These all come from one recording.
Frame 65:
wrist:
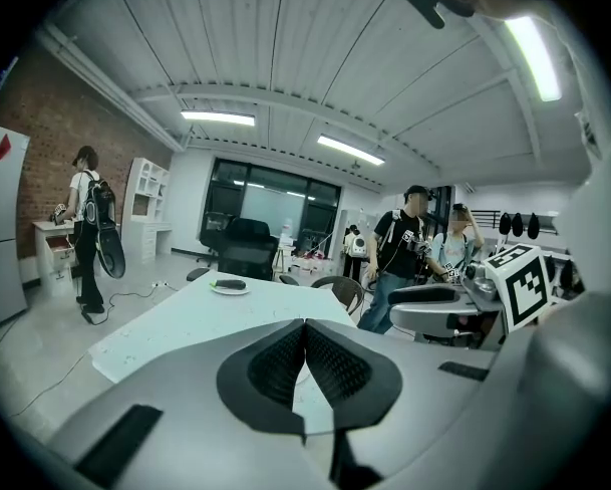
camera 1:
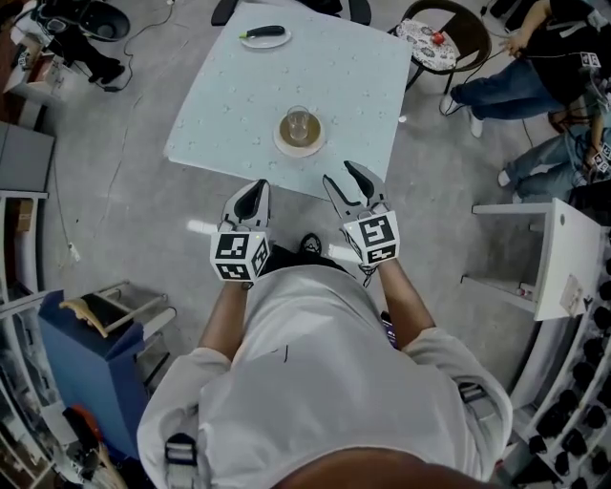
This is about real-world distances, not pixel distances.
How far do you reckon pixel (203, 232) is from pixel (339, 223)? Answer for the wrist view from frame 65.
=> approx. 3.51 metres
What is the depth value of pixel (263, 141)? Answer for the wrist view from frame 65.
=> approx. 2.93 metres
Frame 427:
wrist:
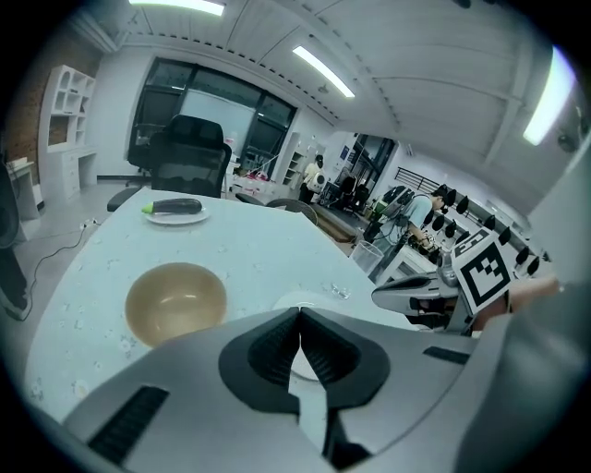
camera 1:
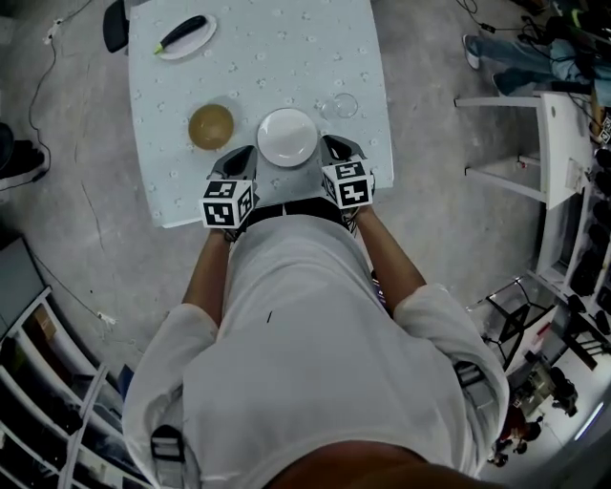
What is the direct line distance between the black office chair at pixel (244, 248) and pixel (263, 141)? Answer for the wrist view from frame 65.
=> approx. 2.96 metres
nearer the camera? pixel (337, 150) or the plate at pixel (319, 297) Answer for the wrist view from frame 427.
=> the plate at pixel (319, 297)
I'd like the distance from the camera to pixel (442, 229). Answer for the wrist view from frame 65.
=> approx. 4.91 metres
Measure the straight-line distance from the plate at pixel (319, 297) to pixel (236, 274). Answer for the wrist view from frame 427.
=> approx. 0.16 metres
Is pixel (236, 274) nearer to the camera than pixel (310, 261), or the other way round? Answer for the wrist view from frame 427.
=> pixel (236, 274)
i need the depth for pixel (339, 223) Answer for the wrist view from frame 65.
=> approx. 3.85 metres
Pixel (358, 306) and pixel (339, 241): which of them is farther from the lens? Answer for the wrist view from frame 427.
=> pixel (339, 241)
